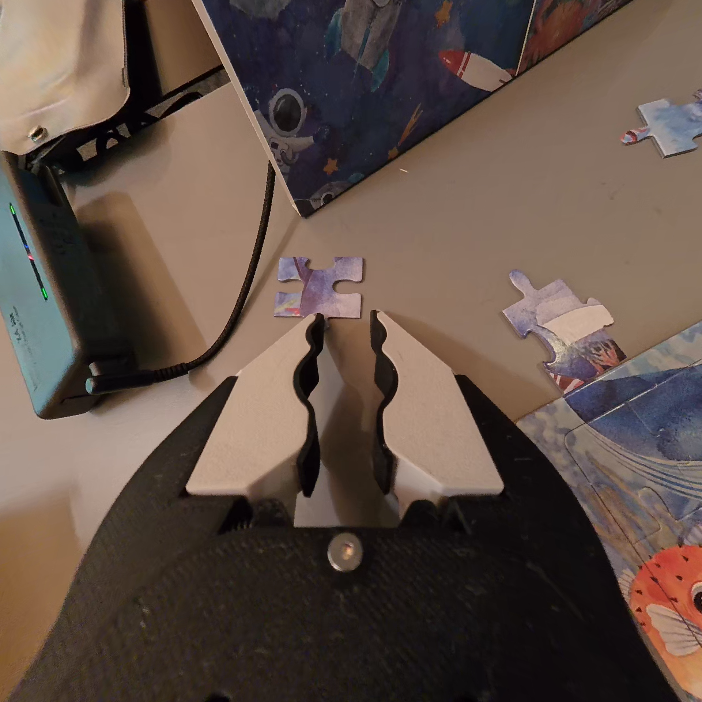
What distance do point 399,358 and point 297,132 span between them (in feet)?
0.36

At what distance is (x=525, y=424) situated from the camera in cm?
13.4

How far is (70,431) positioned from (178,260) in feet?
0.36

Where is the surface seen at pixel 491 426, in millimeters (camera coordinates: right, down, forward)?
(38, 20, 79)

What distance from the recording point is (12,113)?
0.602 ft

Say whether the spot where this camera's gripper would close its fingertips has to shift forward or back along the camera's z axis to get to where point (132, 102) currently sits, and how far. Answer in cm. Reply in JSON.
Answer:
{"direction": "forward", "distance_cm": 5.0}

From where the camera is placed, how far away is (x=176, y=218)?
6.99 inches

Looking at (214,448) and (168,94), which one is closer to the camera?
(214,448)

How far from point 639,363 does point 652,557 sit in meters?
0.08

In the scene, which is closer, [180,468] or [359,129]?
[180,468]

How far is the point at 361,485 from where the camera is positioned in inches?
5.37

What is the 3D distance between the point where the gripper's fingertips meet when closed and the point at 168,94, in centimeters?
21.1

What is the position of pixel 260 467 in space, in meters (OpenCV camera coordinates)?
(-0.021, 0.027, 0.068)

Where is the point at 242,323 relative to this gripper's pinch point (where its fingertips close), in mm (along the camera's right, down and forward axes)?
(-59, -1, 7)

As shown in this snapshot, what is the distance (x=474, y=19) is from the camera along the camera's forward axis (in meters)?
0.13

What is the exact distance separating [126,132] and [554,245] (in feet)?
0.92

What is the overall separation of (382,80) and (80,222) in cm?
19.6

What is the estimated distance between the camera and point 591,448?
5.08 inches

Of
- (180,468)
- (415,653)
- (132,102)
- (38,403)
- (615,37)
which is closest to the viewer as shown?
(415,653)

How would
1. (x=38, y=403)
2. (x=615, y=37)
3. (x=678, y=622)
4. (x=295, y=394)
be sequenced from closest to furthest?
(x=295, y=394) < (x=678, y=622) < (x=38, y=403) < (x=615, y=37)

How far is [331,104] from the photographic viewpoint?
12.9 cm

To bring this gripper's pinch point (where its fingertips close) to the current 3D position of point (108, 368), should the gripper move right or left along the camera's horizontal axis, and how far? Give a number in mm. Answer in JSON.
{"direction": "left", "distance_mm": 105}

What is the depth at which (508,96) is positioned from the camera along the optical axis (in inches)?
6.76

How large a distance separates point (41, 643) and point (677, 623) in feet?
0.89

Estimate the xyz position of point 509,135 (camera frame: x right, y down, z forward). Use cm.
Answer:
(8.9, -12.1, 16.6)

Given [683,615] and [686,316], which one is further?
[686,316]

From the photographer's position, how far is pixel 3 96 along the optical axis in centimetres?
19.0
